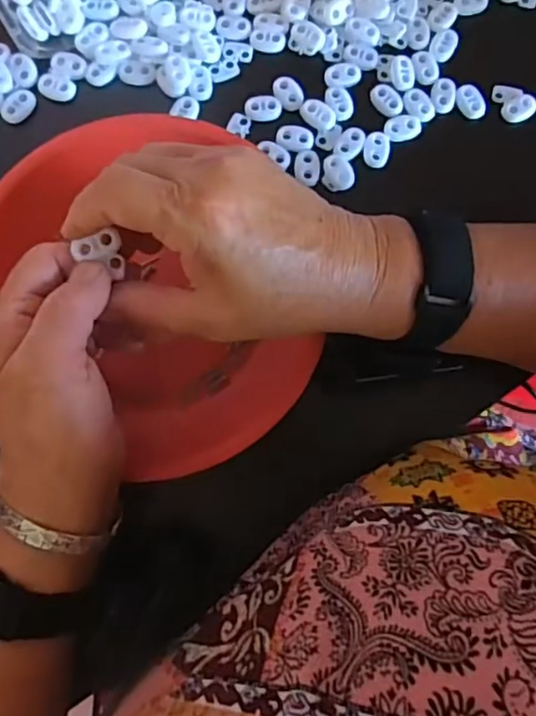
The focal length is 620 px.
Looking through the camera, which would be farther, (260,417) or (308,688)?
(260,417)

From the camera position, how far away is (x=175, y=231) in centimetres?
24.0

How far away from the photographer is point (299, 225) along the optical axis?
257mm

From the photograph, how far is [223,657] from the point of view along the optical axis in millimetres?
260

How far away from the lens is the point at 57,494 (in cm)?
25.9

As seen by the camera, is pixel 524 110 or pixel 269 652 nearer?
pixel 269 652

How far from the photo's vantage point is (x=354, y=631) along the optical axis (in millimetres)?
235

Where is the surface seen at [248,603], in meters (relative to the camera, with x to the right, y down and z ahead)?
(-0.008, 0.102, 0.275)

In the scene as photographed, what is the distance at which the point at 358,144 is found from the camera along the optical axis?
0.366m

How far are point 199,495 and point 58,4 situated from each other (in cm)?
31.2

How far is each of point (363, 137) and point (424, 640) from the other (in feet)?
0.892

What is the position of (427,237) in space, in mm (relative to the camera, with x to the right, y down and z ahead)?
(75, -57, 284)

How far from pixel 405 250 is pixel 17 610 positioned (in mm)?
221

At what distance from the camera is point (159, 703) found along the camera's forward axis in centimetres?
25.9

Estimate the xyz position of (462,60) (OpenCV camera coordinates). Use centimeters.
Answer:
(12.4, -19.0, 37.4)

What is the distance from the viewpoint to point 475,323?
283 mm

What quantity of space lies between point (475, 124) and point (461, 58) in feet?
0.148

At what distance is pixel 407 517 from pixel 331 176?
204 millimetres

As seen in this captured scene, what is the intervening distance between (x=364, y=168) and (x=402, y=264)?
12.0 centimetres

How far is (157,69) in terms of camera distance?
368 mm

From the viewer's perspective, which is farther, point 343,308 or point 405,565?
point 343,308

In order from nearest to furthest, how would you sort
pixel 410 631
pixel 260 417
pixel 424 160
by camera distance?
pixel 410 631, pixel 260 417, pixel 424 160

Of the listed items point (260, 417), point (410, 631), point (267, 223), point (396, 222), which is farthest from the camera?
point (260, 417)
